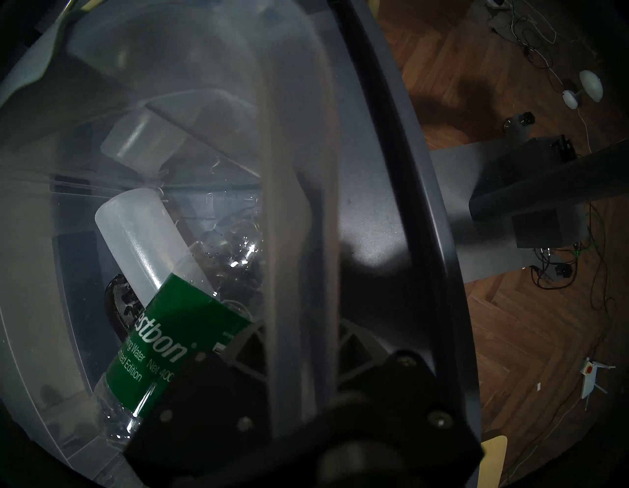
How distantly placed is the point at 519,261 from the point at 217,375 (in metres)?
1.20

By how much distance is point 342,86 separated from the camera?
21.3 cm

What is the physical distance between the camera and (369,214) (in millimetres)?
211

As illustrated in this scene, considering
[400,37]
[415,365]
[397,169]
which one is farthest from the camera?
[400,37]

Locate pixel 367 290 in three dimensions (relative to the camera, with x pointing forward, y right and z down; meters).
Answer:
(0.212, 0.051, 0.043)

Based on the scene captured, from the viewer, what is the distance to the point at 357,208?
0.21 metres

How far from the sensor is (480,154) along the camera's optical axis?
87.2cm

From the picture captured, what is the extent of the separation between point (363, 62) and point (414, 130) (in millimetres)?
92

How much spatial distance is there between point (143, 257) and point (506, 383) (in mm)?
1449

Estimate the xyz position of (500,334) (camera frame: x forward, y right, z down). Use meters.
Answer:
(0.940, 0.846, 0.407)

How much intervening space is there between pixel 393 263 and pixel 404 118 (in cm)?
11.6

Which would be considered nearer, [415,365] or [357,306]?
[415,365]

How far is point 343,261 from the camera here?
218 millimetres

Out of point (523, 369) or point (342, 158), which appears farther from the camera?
point (523, 369)

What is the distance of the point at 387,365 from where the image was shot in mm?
76

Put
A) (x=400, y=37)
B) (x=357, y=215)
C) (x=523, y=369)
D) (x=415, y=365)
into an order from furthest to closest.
1. (x=400, y=37)
2. (x=523, y=369)
3. (x=357, y=215)
4. (x=415, y=365)

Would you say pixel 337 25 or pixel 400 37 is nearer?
pixel 337 25

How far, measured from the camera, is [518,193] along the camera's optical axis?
58.0 centimetres

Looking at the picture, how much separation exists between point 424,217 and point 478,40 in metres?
1.52

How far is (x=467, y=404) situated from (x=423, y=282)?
98 mm

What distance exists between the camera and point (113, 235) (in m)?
0.15

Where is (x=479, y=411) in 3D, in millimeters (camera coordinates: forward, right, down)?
(146, 125, 124)

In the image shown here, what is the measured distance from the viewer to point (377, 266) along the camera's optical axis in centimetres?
21.0
